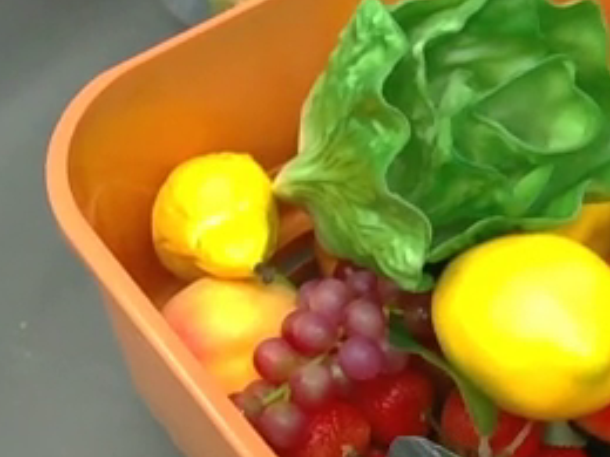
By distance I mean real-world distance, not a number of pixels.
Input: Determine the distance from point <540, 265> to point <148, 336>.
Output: 13.9 centimeters
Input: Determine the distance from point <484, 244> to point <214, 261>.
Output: 11.9 centimeters
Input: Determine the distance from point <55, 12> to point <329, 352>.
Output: 42.7 centimeters
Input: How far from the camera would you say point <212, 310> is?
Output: 40.3 centimeters
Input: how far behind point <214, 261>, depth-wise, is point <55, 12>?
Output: 27.8 centimeters
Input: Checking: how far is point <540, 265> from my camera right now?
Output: 34.1 centimeters
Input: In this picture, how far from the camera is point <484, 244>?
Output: 35.8 centimeters
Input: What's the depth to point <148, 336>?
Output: 31.2 centimeters
